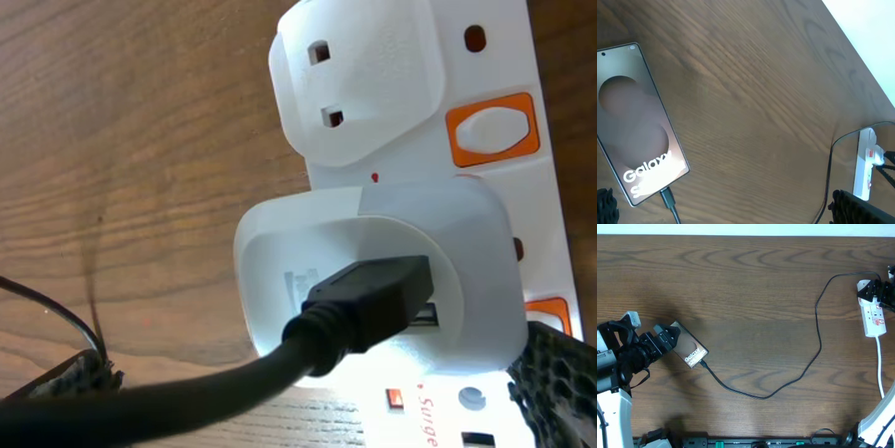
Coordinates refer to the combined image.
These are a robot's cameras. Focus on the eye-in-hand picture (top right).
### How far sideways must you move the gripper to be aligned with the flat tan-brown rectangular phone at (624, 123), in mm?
Maybe 111 millimetres left.

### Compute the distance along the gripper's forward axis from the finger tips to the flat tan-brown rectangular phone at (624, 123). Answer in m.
0.142 metres forward.

